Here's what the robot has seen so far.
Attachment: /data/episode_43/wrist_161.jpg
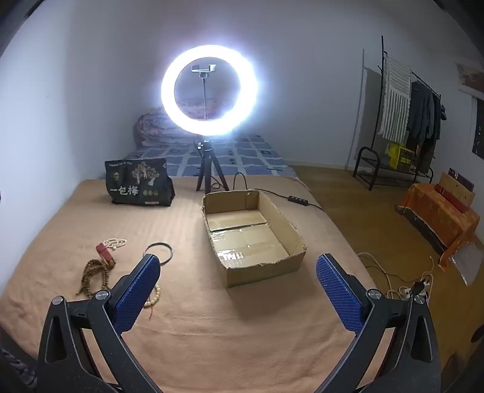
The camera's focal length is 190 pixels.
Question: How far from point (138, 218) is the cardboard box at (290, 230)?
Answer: 0.420 m

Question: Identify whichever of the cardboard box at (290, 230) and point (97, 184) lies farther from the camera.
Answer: point (97, 184)

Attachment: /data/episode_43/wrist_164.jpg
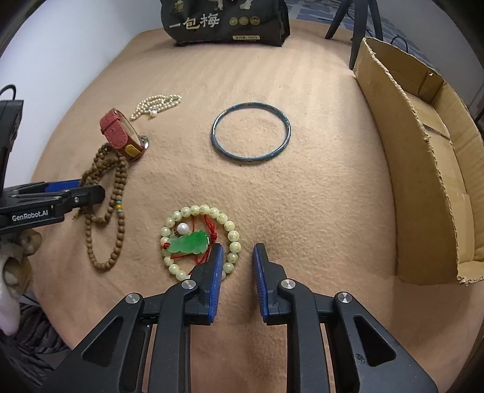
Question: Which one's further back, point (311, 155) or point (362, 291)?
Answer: point (311, 155)

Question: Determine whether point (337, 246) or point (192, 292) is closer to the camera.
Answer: point (192, 292)

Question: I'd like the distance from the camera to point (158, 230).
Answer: 0.139 m

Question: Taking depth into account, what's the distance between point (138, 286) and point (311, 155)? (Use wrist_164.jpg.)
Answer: 0.179 m

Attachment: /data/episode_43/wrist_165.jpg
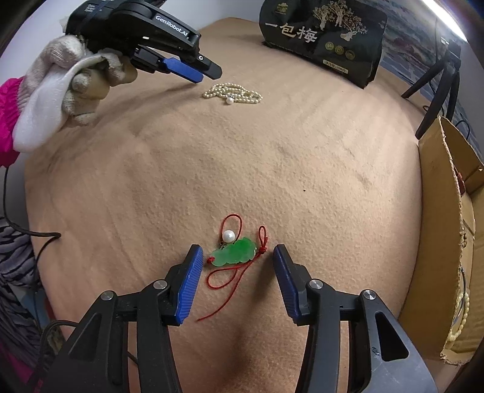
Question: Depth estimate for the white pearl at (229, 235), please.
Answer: 0.128 m

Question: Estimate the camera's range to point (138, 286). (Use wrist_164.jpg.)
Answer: 0.126 m

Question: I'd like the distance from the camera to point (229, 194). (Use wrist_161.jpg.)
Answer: 0.521 m

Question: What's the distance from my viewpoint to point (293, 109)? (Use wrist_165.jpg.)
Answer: 0.184 m

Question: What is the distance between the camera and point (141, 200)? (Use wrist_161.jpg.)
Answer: 0.539 m

